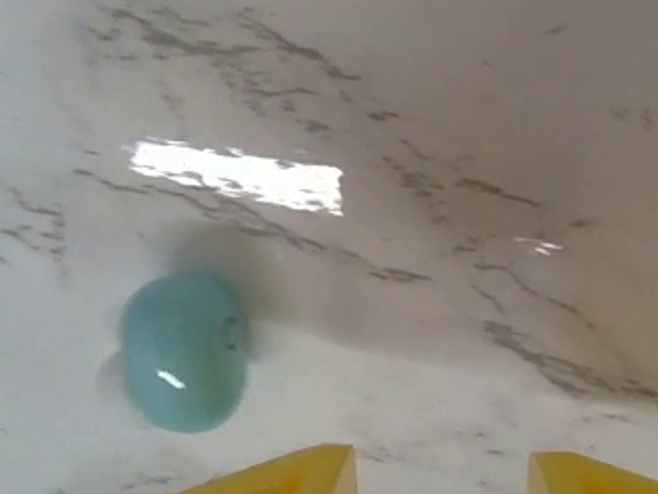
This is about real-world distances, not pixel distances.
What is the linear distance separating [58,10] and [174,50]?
0.048 ft

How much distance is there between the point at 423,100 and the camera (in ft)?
0.284

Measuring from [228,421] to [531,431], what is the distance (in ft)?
0.150

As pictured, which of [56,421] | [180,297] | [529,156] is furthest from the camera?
[56,421]

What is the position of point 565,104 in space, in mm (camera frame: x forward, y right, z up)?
(81, 26, 15)

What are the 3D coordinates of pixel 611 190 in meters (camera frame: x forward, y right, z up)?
(0.085, 0.032, 0.006)

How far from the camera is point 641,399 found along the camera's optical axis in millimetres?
99

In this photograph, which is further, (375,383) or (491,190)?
(375,383)

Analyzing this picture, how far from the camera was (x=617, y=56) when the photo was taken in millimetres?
77

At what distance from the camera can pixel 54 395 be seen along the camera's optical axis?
0.132 metres

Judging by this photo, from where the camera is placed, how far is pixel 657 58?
0.248 feet

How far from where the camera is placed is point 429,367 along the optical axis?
0.350 feet

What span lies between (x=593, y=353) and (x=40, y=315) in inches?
3.15

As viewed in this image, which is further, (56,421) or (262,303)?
(56,421)

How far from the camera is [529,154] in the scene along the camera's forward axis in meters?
0.086

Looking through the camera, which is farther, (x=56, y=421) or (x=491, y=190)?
(x=56, y=421)

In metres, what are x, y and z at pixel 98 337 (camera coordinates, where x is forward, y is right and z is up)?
(0.122, -0.033, -0.013)

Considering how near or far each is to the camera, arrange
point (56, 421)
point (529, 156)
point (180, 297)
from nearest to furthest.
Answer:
point (529, 156) < point (180, 297) < point (56, 421)

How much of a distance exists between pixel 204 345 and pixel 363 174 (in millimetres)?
32

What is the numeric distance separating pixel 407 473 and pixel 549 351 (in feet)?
0.105

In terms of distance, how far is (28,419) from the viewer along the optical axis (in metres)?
0.137

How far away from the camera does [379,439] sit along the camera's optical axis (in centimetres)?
11.6

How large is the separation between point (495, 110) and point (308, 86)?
0.022m
